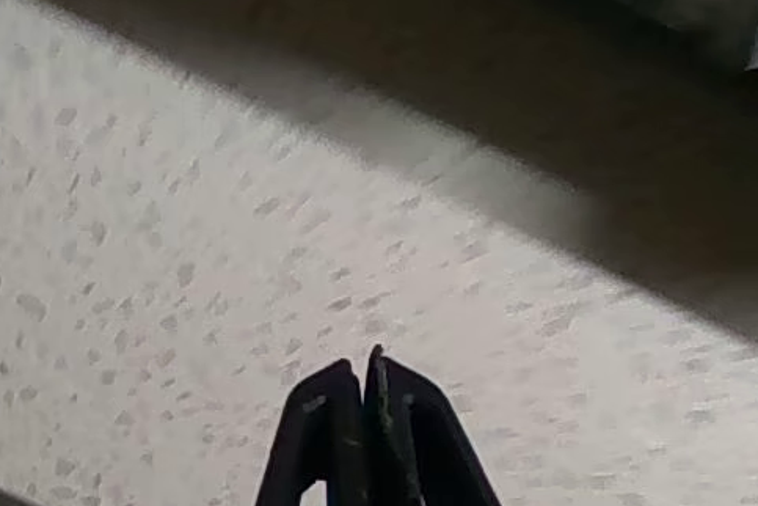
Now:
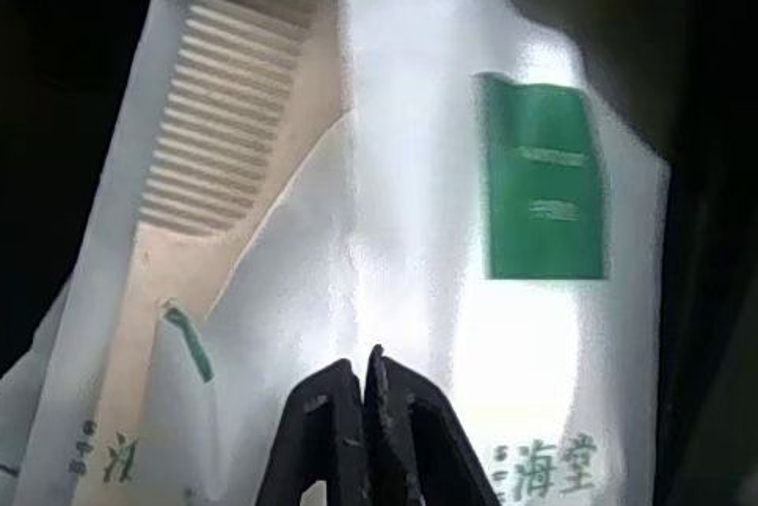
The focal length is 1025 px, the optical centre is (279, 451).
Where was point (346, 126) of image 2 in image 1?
out of view
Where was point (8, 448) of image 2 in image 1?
out of view
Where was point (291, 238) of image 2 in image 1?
out of view
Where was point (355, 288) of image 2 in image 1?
out of view
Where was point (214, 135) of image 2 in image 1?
out of view
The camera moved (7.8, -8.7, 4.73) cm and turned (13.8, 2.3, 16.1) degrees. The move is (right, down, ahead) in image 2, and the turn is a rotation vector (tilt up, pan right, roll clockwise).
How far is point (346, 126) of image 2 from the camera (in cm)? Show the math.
In image 1: out of view, so can't triangulate
Depth ≈ 14.2 cm
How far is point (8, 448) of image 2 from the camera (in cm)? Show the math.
In image 1: out of view, so can't triangulate
Depth ≈ 16.8 cm
